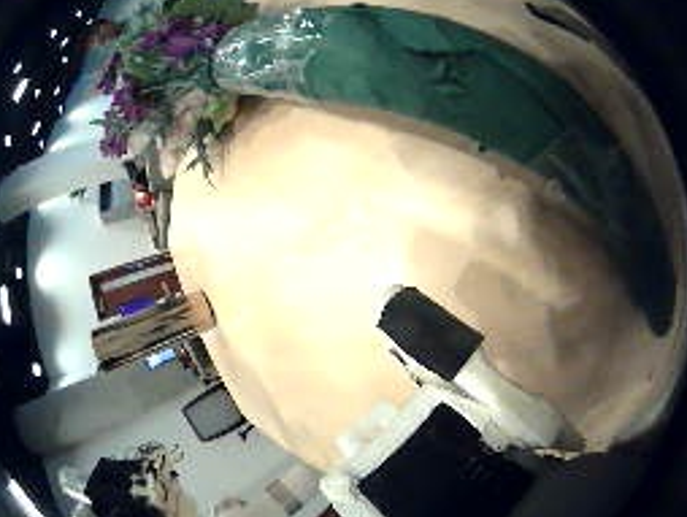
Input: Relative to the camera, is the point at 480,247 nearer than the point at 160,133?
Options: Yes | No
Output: Yes
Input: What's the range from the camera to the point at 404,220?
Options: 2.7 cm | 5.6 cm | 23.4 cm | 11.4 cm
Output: 11.4 cm
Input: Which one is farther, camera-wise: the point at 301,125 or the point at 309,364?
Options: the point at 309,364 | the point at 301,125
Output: the point at 309,364
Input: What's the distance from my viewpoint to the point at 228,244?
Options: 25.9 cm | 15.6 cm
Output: 25.9 cm
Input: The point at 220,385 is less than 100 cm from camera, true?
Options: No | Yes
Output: No
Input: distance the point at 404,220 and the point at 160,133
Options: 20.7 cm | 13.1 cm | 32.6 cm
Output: 20.7 cm
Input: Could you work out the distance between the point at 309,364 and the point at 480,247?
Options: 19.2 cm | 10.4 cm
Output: 19.2 cm
